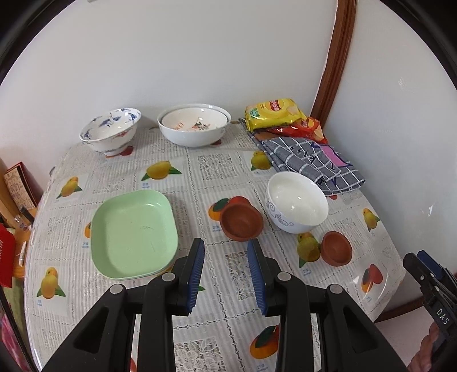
Which side border of the image, left or right, has less space between it and the small white bowl located at (114, 129)?
left

If you ran np.flipud on the photo, which side would the green plate located at (134, 234) appear on, right or left?
left

